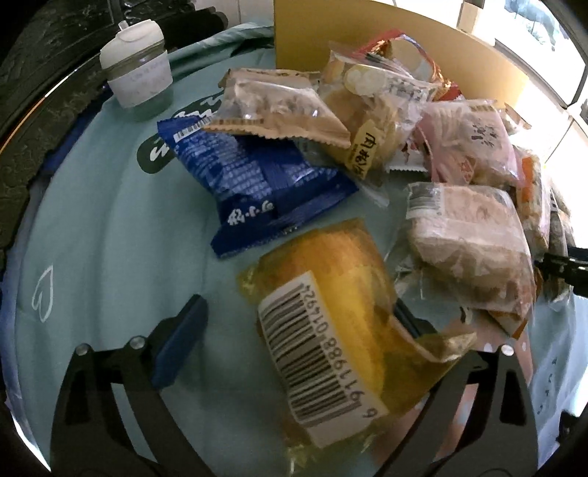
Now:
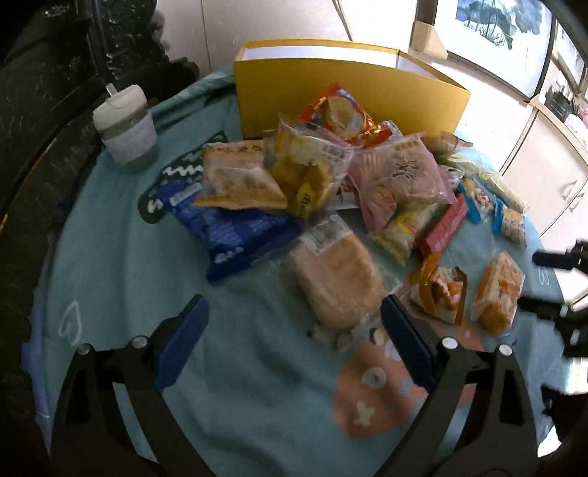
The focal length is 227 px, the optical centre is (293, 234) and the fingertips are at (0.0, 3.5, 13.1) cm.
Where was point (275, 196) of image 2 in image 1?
[333, 127]
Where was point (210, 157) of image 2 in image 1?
[236, 76]
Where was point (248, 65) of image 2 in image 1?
out of view
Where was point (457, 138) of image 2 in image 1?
[519, 116]
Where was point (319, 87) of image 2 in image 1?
[375, 32]
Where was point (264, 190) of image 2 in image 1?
[316, 117]
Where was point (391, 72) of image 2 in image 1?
[452, 33]
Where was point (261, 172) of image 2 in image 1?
[311, 95]
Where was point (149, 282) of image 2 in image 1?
[135, 243]
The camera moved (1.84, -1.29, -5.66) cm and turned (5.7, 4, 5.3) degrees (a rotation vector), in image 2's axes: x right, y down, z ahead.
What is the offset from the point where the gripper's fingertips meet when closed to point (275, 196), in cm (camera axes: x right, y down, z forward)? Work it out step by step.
In image 1: (333, 127)
Lens distortion: too large to triangulate
Depth ~ 15.4 cm
Right of the camera = (x - centre x) * depth / focal length = (275 - 293) * 15.4 / 227 = -1.2 cm
Down from the camera = (y - centre y) * depth / focal length = (196 - 234) * 15.4 / 227 = -2.6 cm
Offset = (right, down, depth) - fingertips = (-1.2, -2.6, 15.4) - (0.0, 3.5, 13.1) = (-1.2, -6.1, 2.3) cm
Between the fingers? no
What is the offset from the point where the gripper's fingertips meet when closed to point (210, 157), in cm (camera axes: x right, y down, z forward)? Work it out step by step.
In image 1: (236, 76)
Lens distortion: too large to triangulate
Depth ~ 15.8 cm
Right of the camera ~ -6.3 cm
Down from the camera ~ -5.9 cm
Offset = (right, down, depth) - fingertips = (-6.3, -5.9, 15.8) - (0.0, 3.5, 13.1) = (-6.3, -9.4, 2.7) cm
Between the fingers? no
